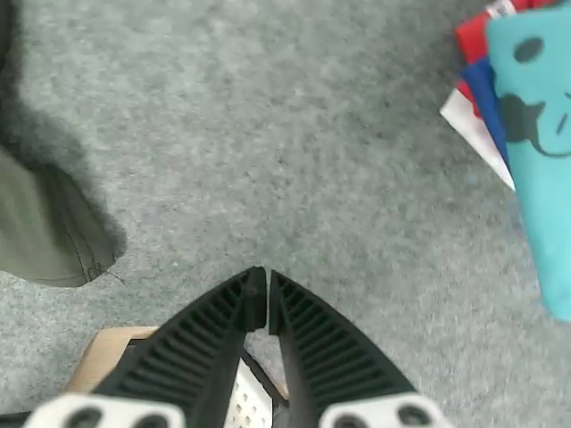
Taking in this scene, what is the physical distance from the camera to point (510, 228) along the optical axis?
0.243 meters

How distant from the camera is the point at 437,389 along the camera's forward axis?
0.879 ft

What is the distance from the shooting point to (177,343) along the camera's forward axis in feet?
0.310

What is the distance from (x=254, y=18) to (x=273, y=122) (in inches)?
2.03

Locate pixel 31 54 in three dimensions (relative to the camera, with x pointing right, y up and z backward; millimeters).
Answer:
(-132, 80, -202)

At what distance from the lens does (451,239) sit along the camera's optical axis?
0.242 m

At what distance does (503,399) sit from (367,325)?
0.381 feet

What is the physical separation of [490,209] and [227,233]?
156 mm

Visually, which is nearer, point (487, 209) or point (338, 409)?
point (338, 409)

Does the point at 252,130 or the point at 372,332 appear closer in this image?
the point at 252,130

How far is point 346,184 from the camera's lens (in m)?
0.228

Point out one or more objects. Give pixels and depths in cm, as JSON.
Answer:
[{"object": "blue shirt", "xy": [486, 89], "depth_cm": 17.1}, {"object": "red shirt", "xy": [477, 36], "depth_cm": 19.3}, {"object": "teal shirt", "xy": [536, 107], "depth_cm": 16.0}, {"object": "white shirt", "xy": [471, 125], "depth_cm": 21.0}]

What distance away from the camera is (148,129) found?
0.215 meters

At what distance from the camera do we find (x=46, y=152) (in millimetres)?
216

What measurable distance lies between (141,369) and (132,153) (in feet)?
0.521

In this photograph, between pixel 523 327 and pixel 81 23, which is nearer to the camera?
pixel 81 23

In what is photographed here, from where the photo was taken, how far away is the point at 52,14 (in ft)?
0.648

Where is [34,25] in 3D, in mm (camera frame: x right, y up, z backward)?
(-129, 94, -198)
